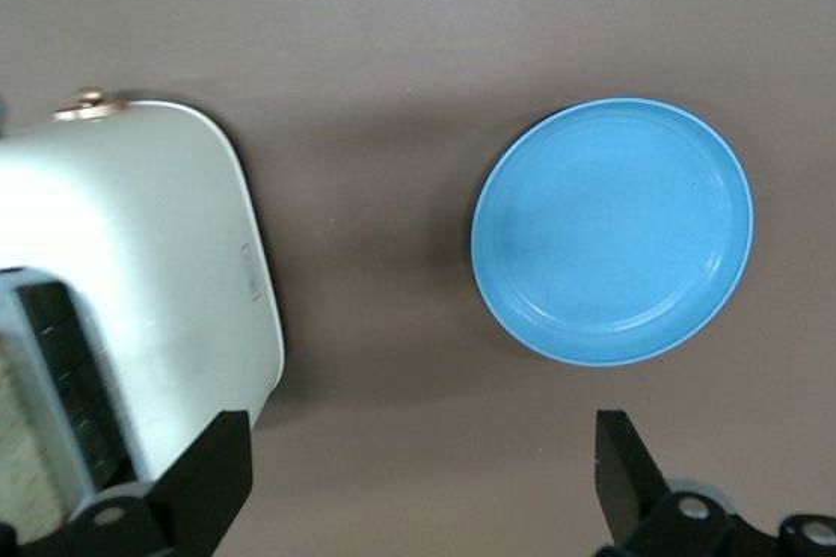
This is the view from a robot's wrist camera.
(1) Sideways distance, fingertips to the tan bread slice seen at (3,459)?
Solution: 196 millimeters to the left.
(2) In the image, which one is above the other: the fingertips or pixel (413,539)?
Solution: The fingertips.
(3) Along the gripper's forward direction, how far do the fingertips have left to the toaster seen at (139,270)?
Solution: Roughly 103 millimeters.
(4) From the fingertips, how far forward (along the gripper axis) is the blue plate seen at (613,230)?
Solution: Roughly 264 millimeters.
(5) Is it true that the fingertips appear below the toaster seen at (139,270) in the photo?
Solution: Yes.
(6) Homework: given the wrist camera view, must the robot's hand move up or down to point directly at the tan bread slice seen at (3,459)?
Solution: Down.
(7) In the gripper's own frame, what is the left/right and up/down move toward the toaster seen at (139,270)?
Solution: 137 millimeters to the left, 21 millimeters up.
